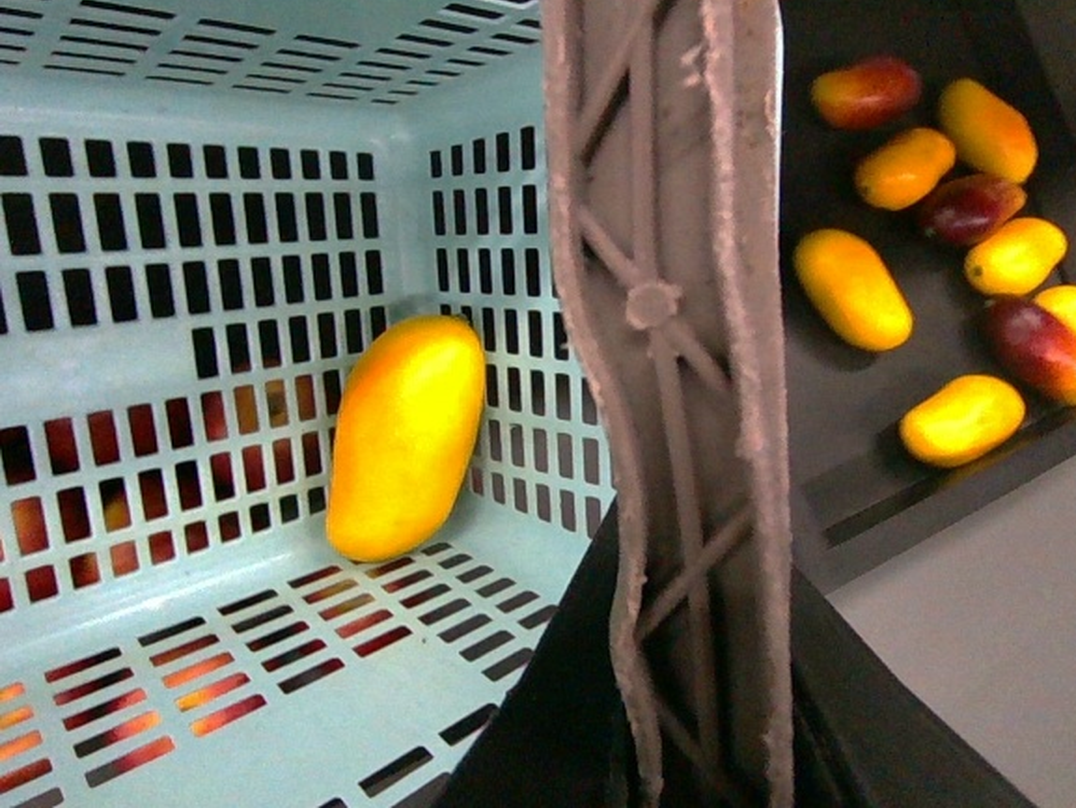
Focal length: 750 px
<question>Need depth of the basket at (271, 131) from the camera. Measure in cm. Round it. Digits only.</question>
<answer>31</answer>
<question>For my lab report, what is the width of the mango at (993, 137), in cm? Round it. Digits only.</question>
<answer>7</answer>
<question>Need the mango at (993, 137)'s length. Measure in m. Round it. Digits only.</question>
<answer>0.11</answer>
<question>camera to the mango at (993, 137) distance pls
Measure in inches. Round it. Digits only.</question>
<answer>27</answer>
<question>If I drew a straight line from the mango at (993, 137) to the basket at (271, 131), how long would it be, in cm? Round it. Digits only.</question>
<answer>64</answer>
